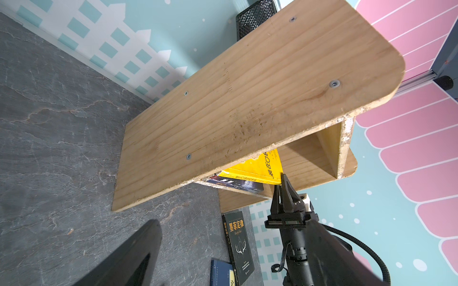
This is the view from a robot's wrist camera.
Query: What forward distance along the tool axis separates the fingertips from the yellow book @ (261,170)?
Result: 200 mm
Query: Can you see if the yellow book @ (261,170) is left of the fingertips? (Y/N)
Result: N
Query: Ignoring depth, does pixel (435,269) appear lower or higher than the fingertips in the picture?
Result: lower
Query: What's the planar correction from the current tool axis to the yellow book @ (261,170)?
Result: 63 mm to the right and 111 mm down
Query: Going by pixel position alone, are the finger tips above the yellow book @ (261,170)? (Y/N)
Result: N
